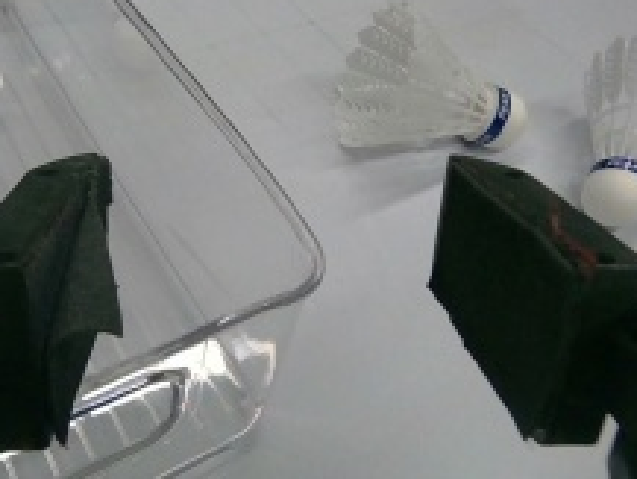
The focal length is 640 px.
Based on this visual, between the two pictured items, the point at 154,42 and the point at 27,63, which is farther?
the point at 27,63

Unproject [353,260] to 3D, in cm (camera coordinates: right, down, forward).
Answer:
(1.2, 0.8, 24.0)

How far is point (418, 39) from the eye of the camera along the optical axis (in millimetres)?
246

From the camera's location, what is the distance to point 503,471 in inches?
7.84

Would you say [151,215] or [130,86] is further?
[151,215]

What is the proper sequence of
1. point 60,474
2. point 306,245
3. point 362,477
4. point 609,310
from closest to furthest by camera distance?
point 609,310 → point 306,245 → point 60,474 → point 362,477

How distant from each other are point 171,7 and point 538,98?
0.191 metres

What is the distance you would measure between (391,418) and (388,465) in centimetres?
1.5

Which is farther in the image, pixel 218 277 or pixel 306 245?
pixel 218 277

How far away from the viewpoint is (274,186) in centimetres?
14.6

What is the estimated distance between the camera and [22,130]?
244mm

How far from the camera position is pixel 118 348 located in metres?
0.193

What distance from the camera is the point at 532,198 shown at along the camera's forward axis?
0.098 metres

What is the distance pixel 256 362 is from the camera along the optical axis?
0.632 ft

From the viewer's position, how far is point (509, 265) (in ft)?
0.306

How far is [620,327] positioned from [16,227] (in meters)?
0.078

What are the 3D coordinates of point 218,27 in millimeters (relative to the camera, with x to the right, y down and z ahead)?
(-51, -106, 318)

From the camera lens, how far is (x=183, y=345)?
4.56 inches

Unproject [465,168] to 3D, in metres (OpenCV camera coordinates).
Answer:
(0.023, -0.011, 0.106)

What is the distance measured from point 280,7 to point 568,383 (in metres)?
0.297

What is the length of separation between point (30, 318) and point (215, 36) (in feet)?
0.867

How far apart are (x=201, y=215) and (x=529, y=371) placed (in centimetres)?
16.6

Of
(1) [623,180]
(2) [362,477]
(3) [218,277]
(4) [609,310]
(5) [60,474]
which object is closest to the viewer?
(4) [609,310]
